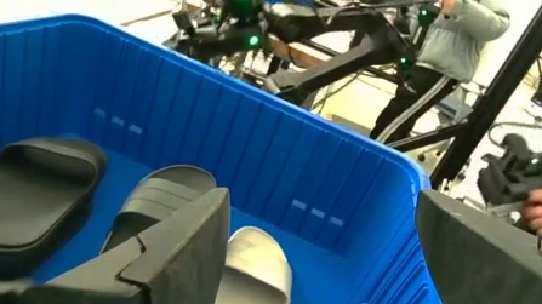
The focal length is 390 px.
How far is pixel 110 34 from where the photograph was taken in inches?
22.91

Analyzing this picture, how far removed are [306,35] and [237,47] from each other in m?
0.123

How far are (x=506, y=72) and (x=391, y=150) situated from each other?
0.325m

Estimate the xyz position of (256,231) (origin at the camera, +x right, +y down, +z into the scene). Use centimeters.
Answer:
(-1.8, 10.6, 52.5)

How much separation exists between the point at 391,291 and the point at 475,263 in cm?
38.1

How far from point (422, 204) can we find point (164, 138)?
22.13 inches

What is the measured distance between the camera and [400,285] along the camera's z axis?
40.3 centimetres

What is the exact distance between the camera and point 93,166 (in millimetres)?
460

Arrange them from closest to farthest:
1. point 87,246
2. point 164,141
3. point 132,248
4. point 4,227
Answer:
point 132,248 < point 4,227 < point 87,246 < point 164,141

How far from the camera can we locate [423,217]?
101 millimetres

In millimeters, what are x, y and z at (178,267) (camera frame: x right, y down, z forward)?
(-17, 21, 72)

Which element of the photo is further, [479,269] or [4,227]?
[4,227]

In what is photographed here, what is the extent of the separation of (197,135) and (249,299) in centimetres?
25.5

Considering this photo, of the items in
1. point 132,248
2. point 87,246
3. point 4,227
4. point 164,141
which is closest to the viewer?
point 132,248

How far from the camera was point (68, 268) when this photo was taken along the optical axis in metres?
0.448

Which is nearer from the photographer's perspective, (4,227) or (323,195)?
(4,227)

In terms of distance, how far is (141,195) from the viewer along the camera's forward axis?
1.374ft

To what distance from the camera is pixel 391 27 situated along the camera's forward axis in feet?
2.350

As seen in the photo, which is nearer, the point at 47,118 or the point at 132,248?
the point at 132,248

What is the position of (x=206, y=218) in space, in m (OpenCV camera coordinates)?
(-0.014, 0.014, 0.086)

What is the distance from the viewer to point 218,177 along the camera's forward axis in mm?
622

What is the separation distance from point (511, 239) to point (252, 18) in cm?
63.7

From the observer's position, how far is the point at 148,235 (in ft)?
0.254
